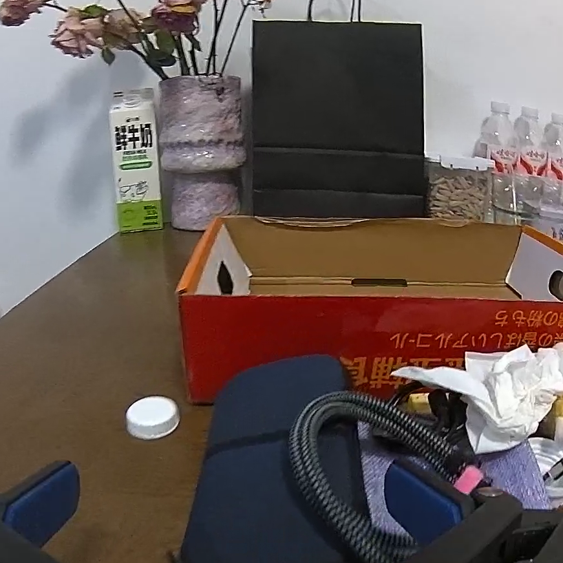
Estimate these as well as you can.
In photo terms, if a rope tied to the white bottle cap at (153, 418) is pulled rightwards, does the white bottle cap at (153, 418) move toward the centre or away from the centre?
[1] away from the centre [2] toward the centre
-> [2]
To separate the white bottle cap at (153, 418) from the navy pouch by inserting the gripper between them, on which side of the white bottle cap at (153, 418) does it enter in the image, left or right?
[1] right [2] left
-> [1]
